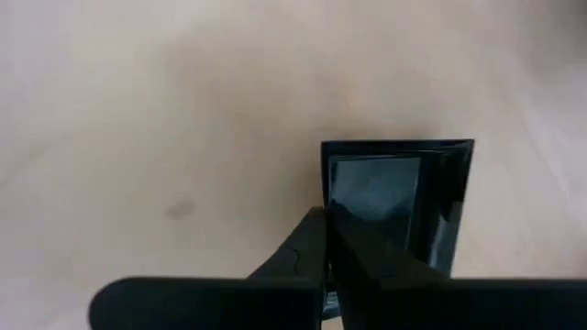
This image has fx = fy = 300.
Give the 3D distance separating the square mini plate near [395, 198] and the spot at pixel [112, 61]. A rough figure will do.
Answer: approx. 11 cm
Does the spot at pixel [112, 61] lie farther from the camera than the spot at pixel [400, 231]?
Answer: no
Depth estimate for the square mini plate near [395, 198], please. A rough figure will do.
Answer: approx. 12 cm
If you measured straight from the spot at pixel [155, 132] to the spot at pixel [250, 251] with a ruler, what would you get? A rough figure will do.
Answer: approx. 6 cm
